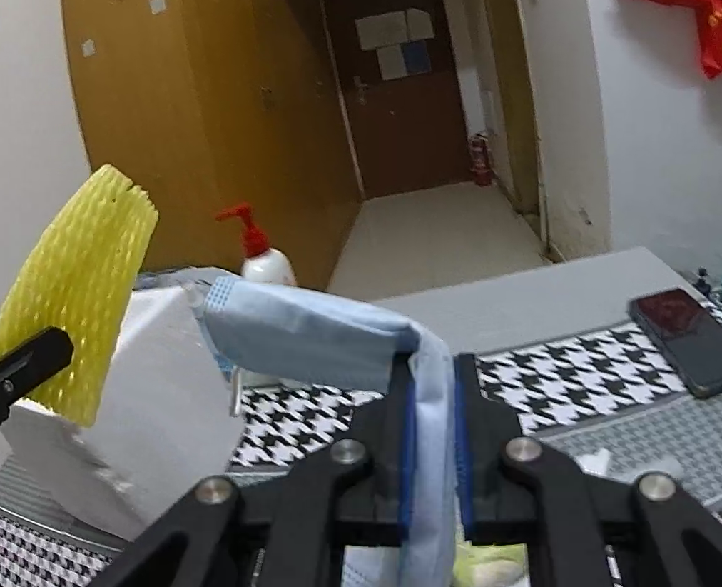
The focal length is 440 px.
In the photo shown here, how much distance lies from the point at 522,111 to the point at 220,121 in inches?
74.22

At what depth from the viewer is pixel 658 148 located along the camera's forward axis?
1.08 meters

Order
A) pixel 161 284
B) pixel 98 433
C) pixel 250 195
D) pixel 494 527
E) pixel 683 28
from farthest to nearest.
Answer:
pixel 250 195, pixel 161 284, pixel 683 28, pixel 98 433, pixel 494 527

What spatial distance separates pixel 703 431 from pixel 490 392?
0.647 ft

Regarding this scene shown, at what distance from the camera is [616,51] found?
0.97m

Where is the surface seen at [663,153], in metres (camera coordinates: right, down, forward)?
(0.942, -0.430, 1.086)

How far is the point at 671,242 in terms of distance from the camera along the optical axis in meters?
1.21

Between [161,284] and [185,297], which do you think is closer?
[185,297]

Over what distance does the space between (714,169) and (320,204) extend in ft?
6.98

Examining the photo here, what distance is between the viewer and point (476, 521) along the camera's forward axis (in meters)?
0.07

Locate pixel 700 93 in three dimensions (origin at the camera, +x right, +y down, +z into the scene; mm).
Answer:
(1061, -624, 967)

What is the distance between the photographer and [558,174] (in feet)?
5.59

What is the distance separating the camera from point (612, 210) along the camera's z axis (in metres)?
1.20

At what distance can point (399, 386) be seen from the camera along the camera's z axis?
0.10 meters

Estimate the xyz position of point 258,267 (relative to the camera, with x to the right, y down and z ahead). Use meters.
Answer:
(-0.101, -0.024, 0.422)

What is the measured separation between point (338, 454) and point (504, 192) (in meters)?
3.41

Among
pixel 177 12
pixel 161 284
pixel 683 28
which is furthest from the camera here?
pixel 161 284

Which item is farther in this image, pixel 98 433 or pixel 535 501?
pixel 98 433

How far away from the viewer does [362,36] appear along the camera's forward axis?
3329 mm

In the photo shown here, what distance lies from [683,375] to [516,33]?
102.44 inches

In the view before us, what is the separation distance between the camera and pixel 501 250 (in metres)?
2.38

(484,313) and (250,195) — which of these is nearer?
(484,313)

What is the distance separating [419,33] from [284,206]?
2.30 metres
